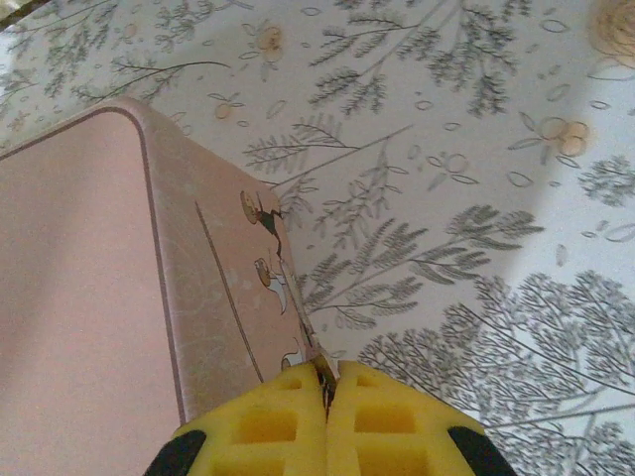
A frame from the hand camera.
From the viewpoint of this photo, the surface at [601, 264] is 135 mm away.
Of the two, the surface at [5, 226] and the surface at [272, 171], the farther is the surface at [272, 171].
The scene depth at the surface at [570, 48] is 148 mm.
Along the camera's viewing axis, the surface at [564, 180] is 143 mm out.
Between the surface at [272, 171] and the surface at [11, 156], the distance is 98 mm.
